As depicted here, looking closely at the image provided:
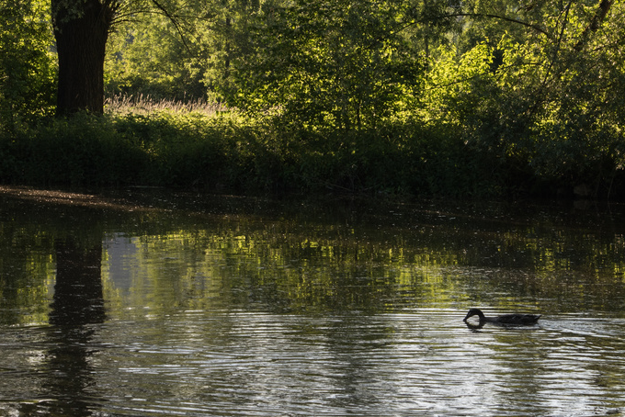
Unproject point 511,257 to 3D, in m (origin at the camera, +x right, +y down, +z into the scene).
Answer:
(2.23, 0.55, 13.07)

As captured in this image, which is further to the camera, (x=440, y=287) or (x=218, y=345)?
(x=440, y=287)

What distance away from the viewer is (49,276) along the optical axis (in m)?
10.6

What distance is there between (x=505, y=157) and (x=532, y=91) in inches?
107

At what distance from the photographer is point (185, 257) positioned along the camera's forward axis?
40.5ft

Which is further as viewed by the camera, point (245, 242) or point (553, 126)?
point (553, 126)

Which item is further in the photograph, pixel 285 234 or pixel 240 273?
pixel 285 234

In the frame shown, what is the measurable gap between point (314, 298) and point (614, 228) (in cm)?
802

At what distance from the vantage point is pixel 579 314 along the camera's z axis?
946cm

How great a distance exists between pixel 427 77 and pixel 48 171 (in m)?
7.98

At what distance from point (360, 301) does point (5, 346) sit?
342 centimetres

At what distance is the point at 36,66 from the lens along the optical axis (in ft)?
90.0

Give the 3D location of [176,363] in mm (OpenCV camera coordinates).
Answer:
(-874, 989, 7141)

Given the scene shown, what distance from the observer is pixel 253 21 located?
74.0ft

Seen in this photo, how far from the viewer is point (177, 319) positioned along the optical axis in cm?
861

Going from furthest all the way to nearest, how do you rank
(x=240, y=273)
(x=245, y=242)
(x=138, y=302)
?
(x=245, y=242) → (x=240, y=273) → (x=138, y=302)

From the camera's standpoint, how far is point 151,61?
53602 mm

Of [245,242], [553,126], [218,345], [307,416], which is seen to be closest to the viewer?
[307,416]

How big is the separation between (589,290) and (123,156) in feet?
43.8

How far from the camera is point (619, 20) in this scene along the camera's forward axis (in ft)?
62.4

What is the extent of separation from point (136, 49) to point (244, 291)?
45796 millimetres

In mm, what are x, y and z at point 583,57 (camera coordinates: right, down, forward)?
(4208, -2385, 18075)

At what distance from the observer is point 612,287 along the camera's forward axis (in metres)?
10.9
